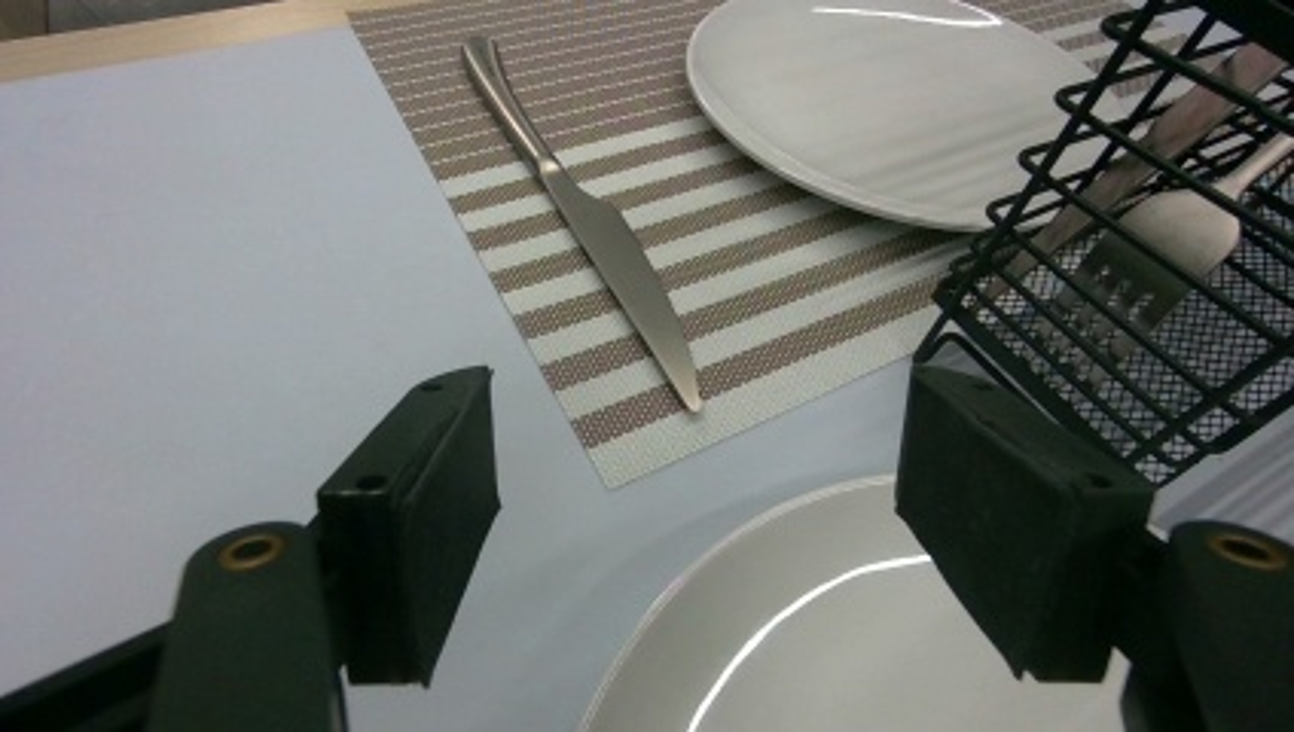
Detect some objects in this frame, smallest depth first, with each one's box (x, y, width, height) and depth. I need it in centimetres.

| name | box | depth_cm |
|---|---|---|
| silver fork | [1053, 134, 241, 253] | 15.4 |
| white plate | [583, 479, 540, 253] | 16.4 |
| silver table knife | [986, 43, 302, 256] | 17.4 |
| striped placemat | [351, 0, 775, 488] | 23.8 |
| silver table knife | [461, 37, 241, 375] | 24.2 |
| white plate | [687, 0, 406, 232] | 31.0 |

